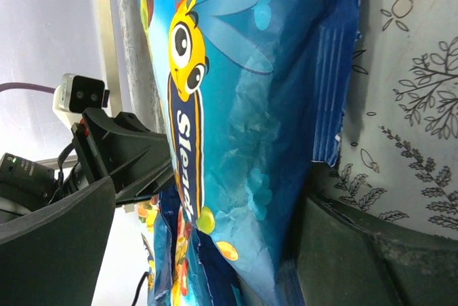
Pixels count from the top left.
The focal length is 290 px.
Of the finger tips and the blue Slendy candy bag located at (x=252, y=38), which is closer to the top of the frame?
the blue Slendy candy bag located at (x=252, y=38)
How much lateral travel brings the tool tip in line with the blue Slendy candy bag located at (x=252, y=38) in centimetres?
right: 1.8
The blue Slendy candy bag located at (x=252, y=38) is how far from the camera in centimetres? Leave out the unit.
9.1
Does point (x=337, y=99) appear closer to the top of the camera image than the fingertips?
yes
